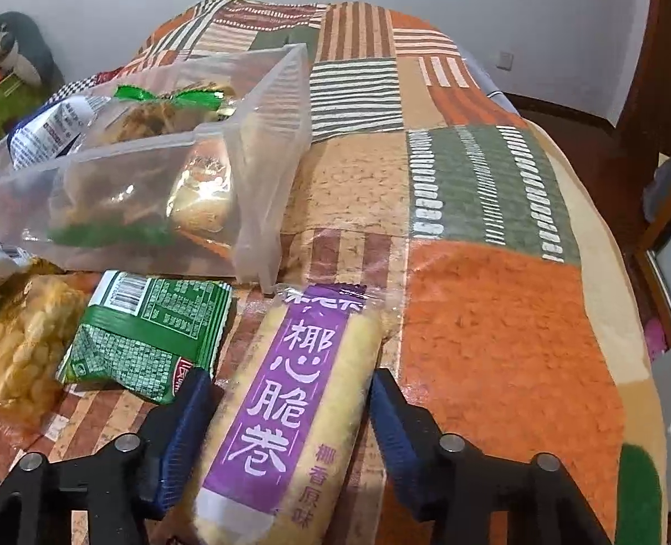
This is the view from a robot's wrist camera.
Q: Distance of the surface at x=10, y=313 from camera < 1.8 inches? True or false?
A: False
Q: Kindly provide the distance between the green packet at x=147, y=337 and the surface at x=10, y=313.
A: Looks like 3.1 inches.
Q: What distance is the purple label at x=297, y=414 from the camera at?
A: Looks like 3.5 inches.
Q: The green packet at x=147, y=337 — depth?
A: About 4.3 inches from the camera.
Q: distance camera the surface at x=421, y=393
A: It's roughly 4.5 inches from the lens.
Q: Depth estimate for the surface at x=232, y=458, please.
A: Approximately 3.0 inches.
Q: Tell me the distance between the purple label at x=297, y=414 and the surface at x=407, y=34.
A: ~22.7 inches
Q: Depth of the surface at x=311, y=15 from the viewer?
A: It's roughly 19.9 inches from the lens.
